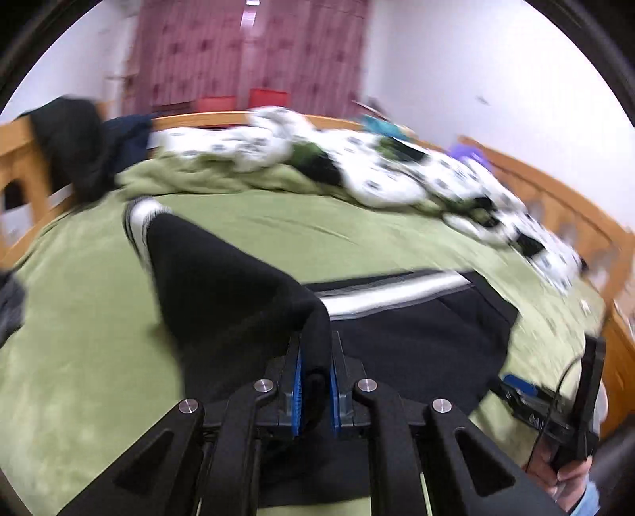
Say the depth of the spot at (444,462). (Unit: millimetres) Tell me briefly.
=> The spot at (444,462) sits about 43mm away.
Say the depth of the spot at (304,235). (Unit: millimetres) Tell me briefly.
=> The spot at (304,235) sits about 514mm away.
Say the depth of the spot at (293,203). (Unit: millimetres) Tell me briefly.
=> The spot at (293,203) sits about 660mm away.
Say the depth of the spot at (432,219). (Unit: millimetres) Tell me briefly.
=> The spot at (432,219) sits about 762mm away.
